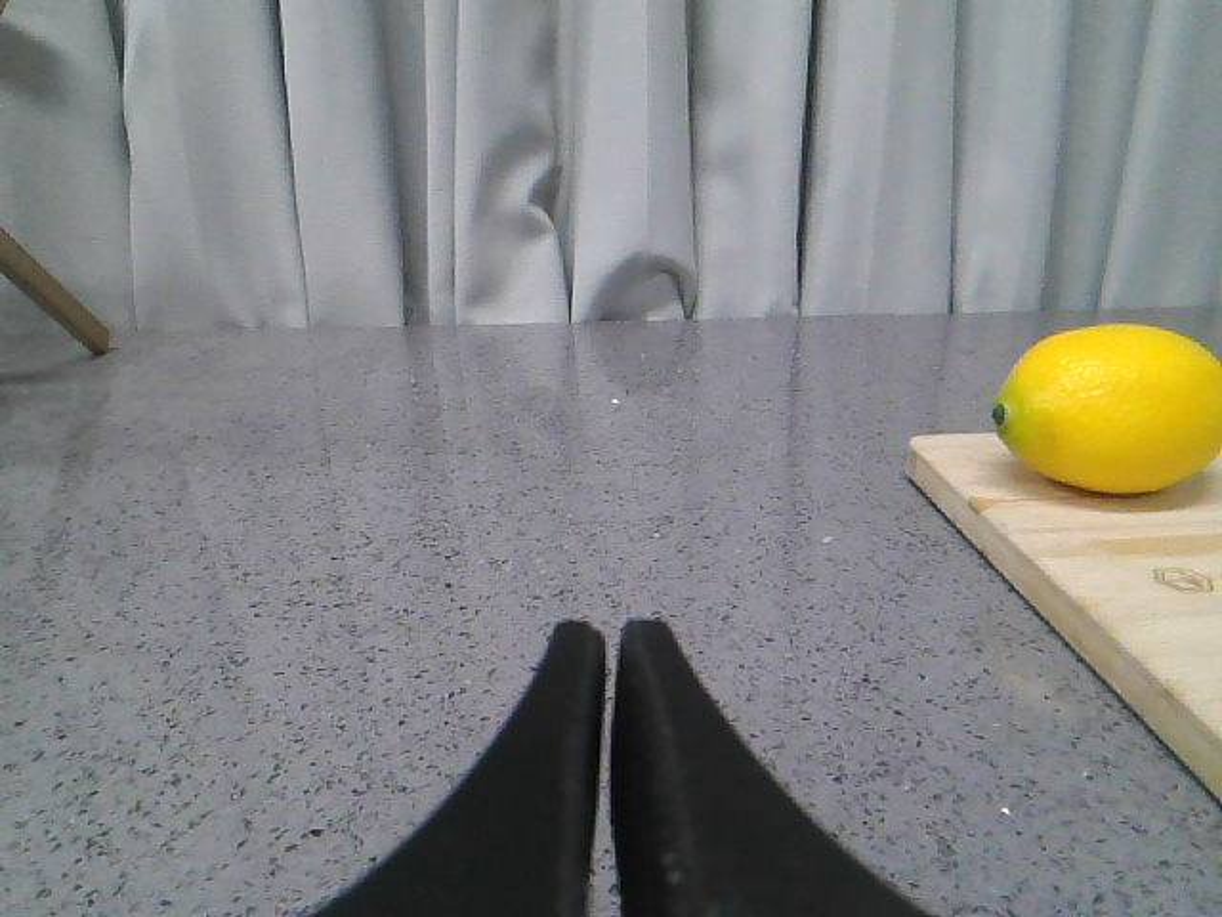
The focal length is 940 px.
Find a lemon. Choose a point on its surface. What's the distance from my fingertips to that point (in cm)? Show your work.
Where the fingertips would meet: at (608, 687), depth ≈ 11.6 cm
Lemon: at (1110, 409), depth ≈ 33.6 cm
Ahead = object depth - fingertip depth = 33.6 - 11.6 = 22.0 cm
Right of the fingertips ≈ 17.7 cm
Down from the fingertips ≈ -3.7 cm
Straight-line distance = √(ahead² + right² + down²) = √(22.0² + 17.7² + (-3.7)²) = 28.5 cm
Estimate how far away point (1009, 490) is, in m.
0.37
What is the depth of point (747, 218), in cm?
72.0
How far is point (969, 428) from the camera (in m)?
0.49
